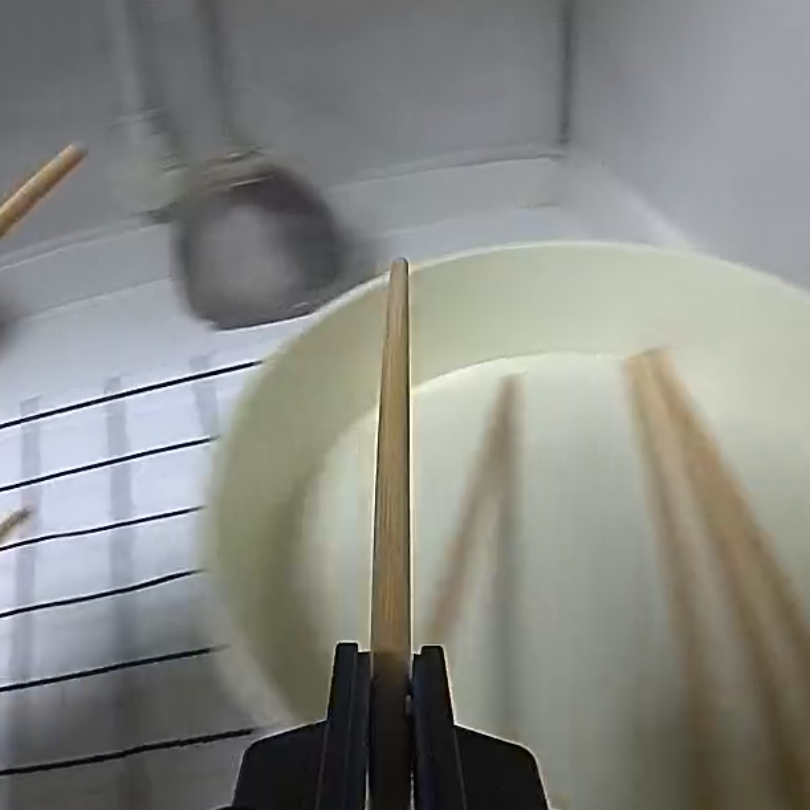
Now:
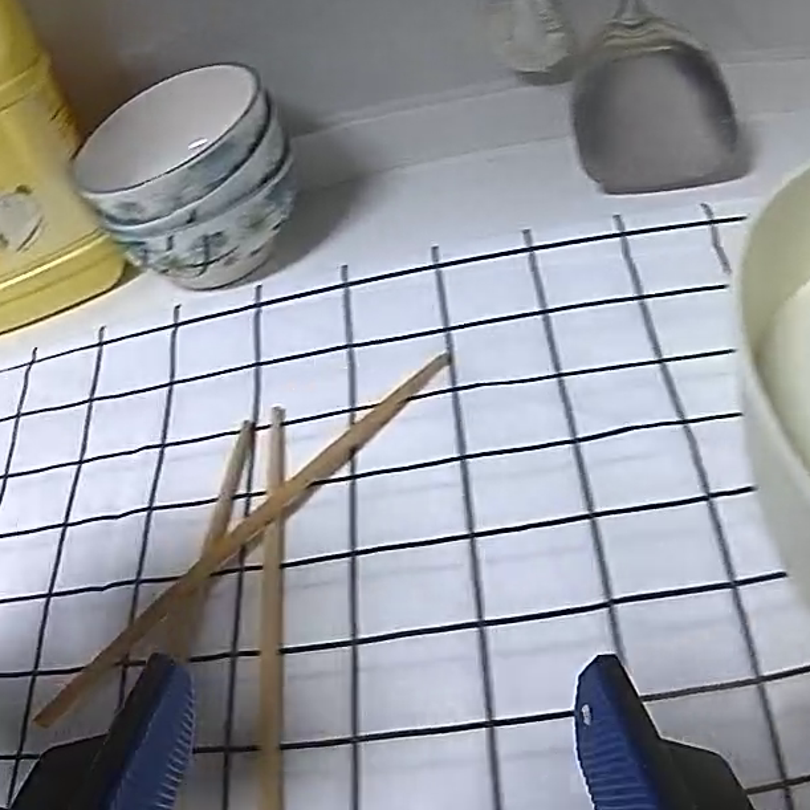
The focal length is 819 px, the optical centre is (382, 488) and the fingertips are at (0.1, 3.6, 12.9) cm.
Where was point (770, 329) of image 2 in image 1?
[309, 470]
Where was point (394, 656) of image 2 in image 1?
out of view
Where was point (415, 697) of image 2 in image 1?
out of view
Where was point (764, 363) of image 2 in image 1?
[294, 507]
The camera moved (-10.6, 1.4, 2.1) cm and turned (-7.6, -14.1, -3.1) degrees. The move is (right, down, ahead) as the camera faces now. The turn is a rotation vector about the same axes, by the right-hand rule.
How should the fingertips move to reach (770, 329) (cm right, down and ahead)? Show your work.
Match in image 1: (309, 470)
Lens distortion: too large to triangulate
Depth ~ 31.5 cm
Right of the camera ~ 16.5 cm
Down from the camera ~ -6.8 cm
From the fingertips = (right, down, depth) - fingertips = (16.5, -6.8, 31.5) - (0.1, 3.6, 12.9) = (16.4, -10.4, 18.6) cm
Would the fingertips close on that exact spot? no
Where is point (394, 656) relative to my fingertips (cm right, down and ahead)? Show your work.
Match in image 1: out of view, so can't triangulate
Depth ~ 29.3 cm
Right of the camera = (x - centre x) * depth / focal length = (394 - 382) * 29.3 / 819 = 0.4 cm
Down from the camera = (y - centre y) * depth / focal length = (656 - 488) * 29.3 / 819 = 6.0 cm
From the fingertips = (right, down, depth) - fingertips = (0.4, 6.0, 29.3) - (0.1, 3.6, 12.9) = (0.3, 2.4, 16.4) cm
Would the fingertips close on that exact spot? no
